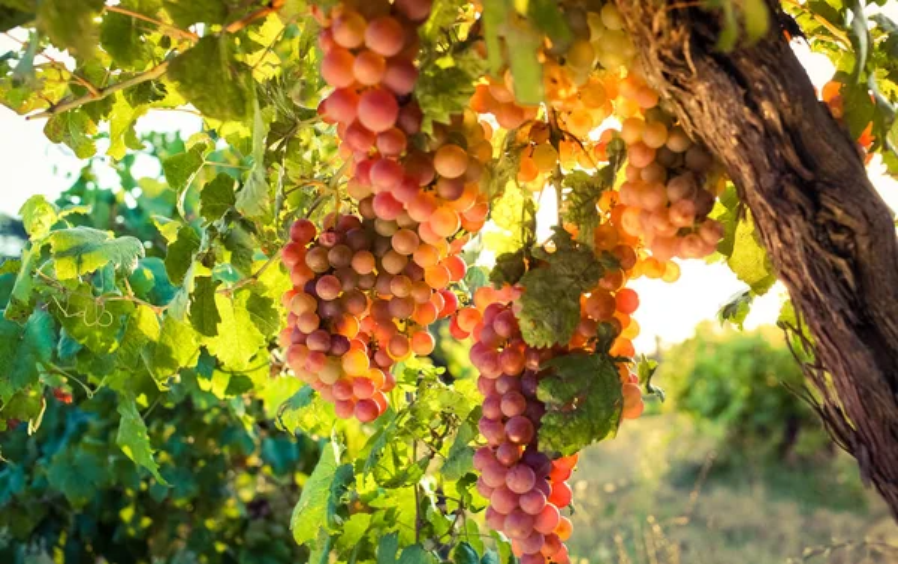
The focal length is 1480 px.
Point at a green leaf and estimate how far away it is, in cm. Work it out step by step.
Position in the image: (256, 180)
Edge pixels: (255, 217), (258, 100)
Span in the image = √((258 - 255)² + (217 - 100)²) = 117 px
Physical span ≈ 8.7 cm
Distance = focal length × physical span / span in the image = 1480 × 8.7 / 117 = 110.1 cm
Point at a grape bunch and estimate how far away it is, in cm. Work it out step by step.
Position in the image: (362, 305)
Edge pixels: (337, 413), (386, 222)
Span in the image = √((386 - 337)² + (413 - 222)²) = 197 px
Physical span ≈ 15.1 cm
Distance = focal length × physical span / span in the image = 1480 × 15.1 / 197 = 113.4 cm
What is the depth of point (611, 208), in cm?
107.8
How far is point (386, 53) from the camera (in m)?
0.93
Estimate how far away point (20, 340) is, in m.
1.53
